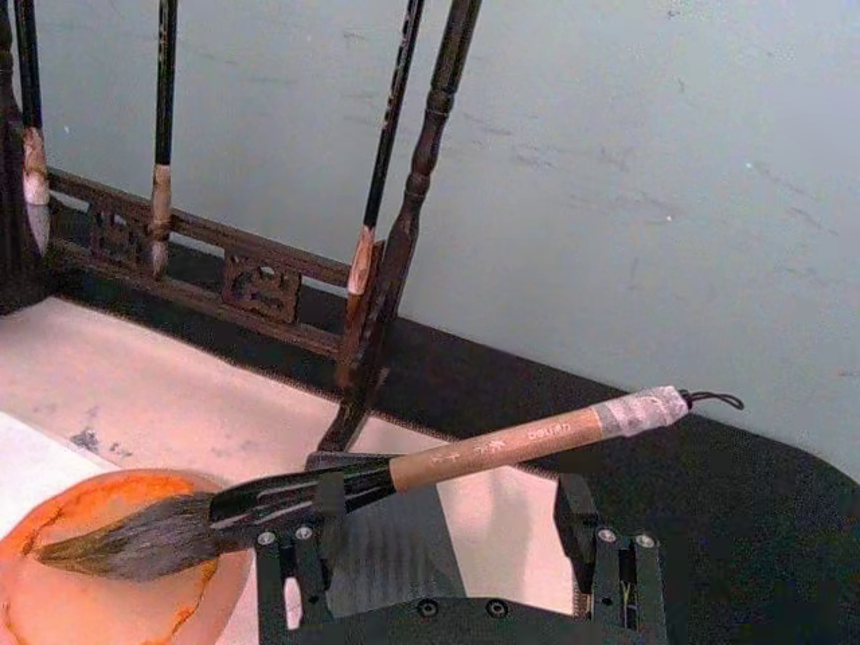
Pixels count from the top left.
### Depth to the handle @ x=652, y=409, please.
Approx. 19.4 cm

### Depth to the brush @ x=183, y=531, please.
Approx. 20.1 cm

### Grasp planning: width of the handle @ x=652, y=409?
Approx. 1.3 cm

